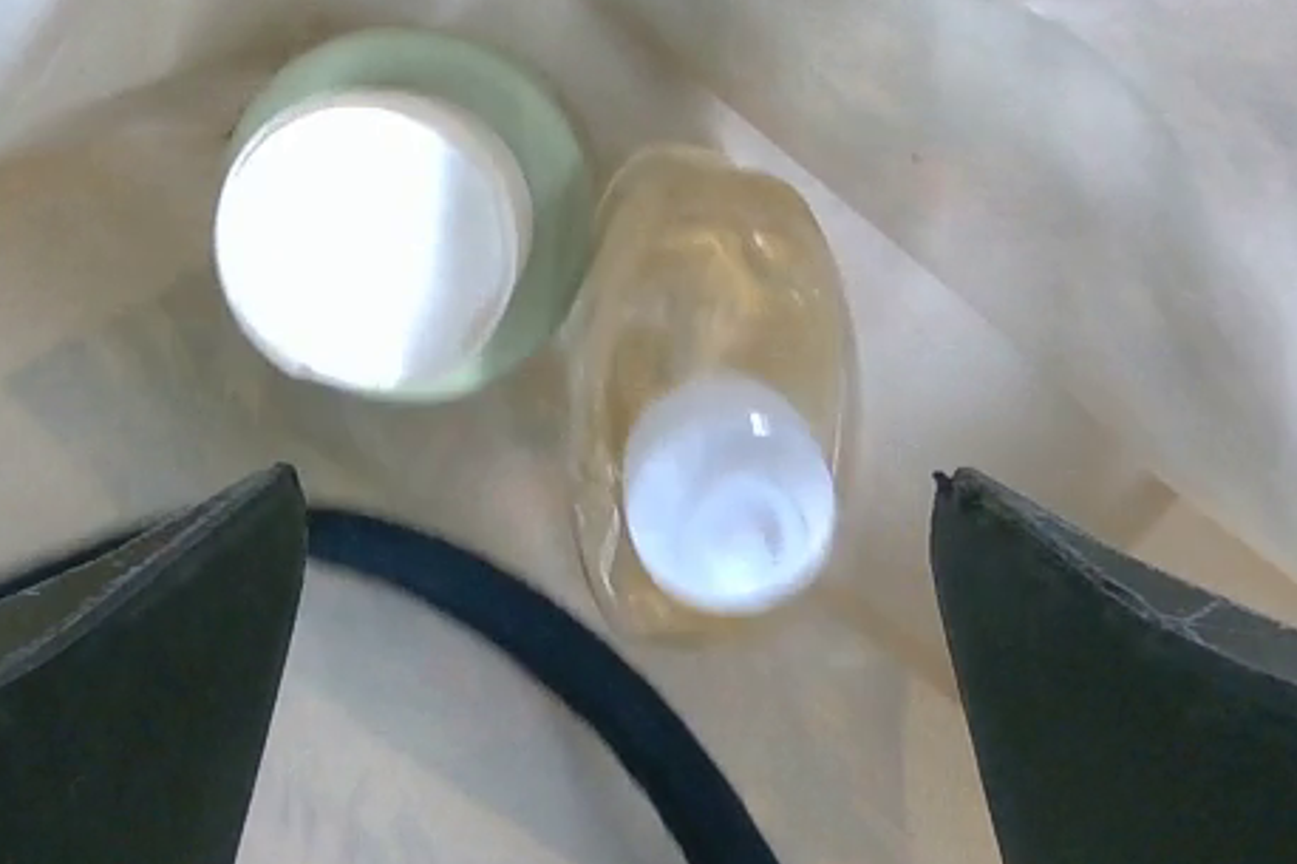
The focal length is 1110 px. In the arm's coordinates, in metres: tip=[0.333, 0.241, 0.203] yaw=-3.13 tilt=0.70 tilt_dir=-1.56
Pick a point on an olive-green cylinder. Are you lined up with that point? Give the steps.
Olive-green cylinder: at (397, 247)
Spot straight below the gripper: (614, 484)
Error right in the picture: about -0.034 m
Error up in the picture: about 0.032 m
Picture right, in the arm's axes = (cos(yaw), sin(yaw)) = (cos(-3.13), sin(-3.13)) = (-1.000, -0.012)
Picture up, in the arm's axes = (-sin(yaw), cos(yaw)) = (0.012, -1.000)
Move = error right * picture right + error up * picture up = -0.034 * (-1.000, -0.012) + 0.032 * (0.012, -1.000) = (0.034, -0.032) m
Target = tip + move = (0.333, 0.241) + (0.034, -0.032) = (0.367, 0.209) m
Length of the move = sqrt(0.034^2 + (-0.032)^2) = 0.047 m
Lined up (within 0.02 m)? 0.047 >= 0.02, so no
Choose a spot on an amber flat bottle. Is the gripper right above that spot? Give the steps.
Amber flat bottle: at (715, 412)
Spot straight below the gripper: (614, 484)
Error right in the picture: about 0.014 m
Error up in the picture: about 0.011 m
Picture right, in the arm's axes = (cos(yaw), sin(yaw)) = (cos(-3.13), sin(-3.13)) = (-1.000, -0.012)
Picture up, in the arm's axes = (-sin(yaw), cos(yaw)) = (0.012, -1.000)
Move = error right * picture right + error up * picture up = 0.014 * (-1.000, -0.012) + 0.011 * (0.012, -1.000) = (-0.014, -0.011) m
Target = tip + move = (0.333, 0.241) + (-0.014, -0.011) = (0.319, 0.230) m
Length of the move = sqrt((-0.014)^2 + (-0.011)^2) = 0.018 m
Lined up (within 0.02 m)? 0.018 < 0.02, so yes
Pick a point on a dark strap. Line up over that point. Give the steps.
Dark strap: at (576, 692)
Spot straight below the gripper: (614, 484)
Error right in the picture: about -0.008 m
Error up in the picture: about -0.066 m
Picture right, in the arm's axes = (cos(yaw), sin(yaw)) = (cos(-3.13), sin(-3.13)) = (-1.000, -0.012)
Picture up, in the arm's axes = (-sin(yaw), cos(yaw)) = (0.012, -1.000)
Move = error right * picture right + error up * picture up = -0.008 * (-1.000, -0.012) + (-0.066) * (0.012, -1.000) = (0.007, 0.066) m
Target = tip + move = (0.333, 0.241) + (0.007, 0.066) = (0.340, 0.307) m
Length of the move = sqrt(0.007^2 + 0.066^2) = 0.066 m
Lined up already (within 0.02 m)? 0.066 >= 0.02, so no
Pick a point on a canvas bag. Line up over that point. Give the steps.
Canvas bag: at (1083, 126)
Spot straight below the gripper: (614, 484)
Error right in the picture: about 0.085 m
Error up in the picture: about 0.053 m
Picture right, in the arm's axes = (cos(yaw), sin(yaw)) = (cos(-3.13), sin(-3.13)) = (-1.000, -0.012)
Picture up, in the arm's axes = (-sin(yaw), cos(yaw)) = (0.012, -1.000)
Move = error right * picture right + error up * picture up = 0.085 * (-1.000, -0.012) + 0.053 * (0.012, -1.000) = (-0.084, -0.054) m
Target = tip + move = (0.333, 0.241) + (-0.084, -0.054) = (0.249, 0.187) m
Length of the move = sqrt((-0.084)^2 + (-0.054)^2) = 0.100 m
Lined up already (within 0.02 m)? 0.100 >= 0.02, so no
